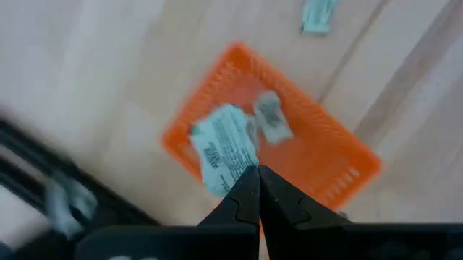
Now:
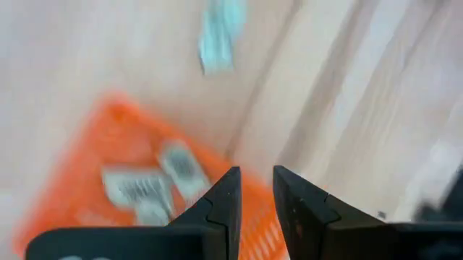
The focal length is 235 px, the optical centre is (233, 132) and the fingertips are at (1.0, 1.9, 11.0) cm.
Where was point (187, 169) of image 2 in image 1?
[274, 117]
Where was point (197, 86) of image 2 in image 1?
[296, 47]
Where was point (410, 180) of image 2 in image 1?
out of view
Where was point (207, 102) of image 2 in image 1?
[302, 62]
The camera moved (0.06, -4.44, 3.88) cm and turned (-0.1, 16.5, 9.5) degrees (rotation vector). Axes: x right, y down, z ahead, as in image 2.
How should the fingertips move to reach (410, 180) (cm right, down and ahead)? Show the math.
In image 1: out of view, so can't triangulate
Depth ≈ 23.0 cm
Right of the camera ≈ 17.6 cm
Down from the camera ≈ 4.8 cm
From the fingertips = (right, down, depth) - fingertips = (17.6, 4.8, 23.0) - (1.0, 1.9, 11.0) = (16.6, 2.9, 12.0) cm
Between the fingers? no
